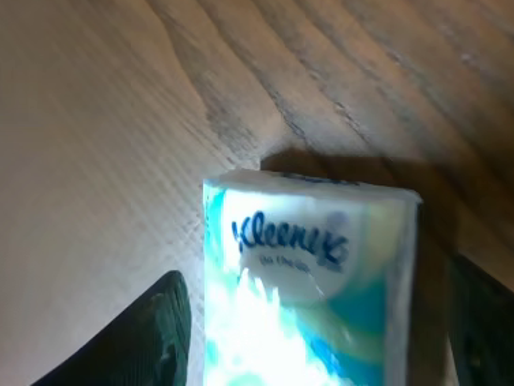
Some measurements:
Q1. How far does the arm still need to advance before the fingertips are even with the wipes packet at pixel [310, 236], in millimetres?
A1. It's 9 millimetres.

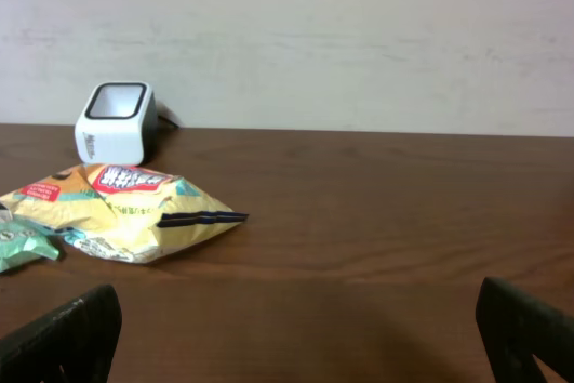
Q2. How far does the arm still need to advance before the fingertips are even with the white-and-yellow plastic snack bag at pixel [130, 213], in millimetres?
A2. It's 213 millimetres.

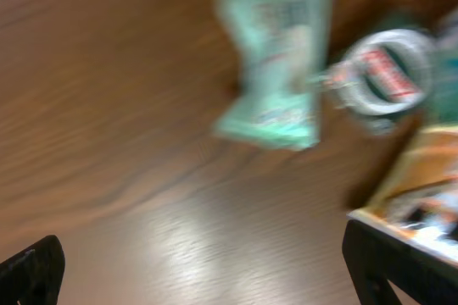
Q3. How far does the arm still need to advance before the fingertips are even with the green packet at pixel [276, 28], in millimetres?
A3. It's 143 millimetres.

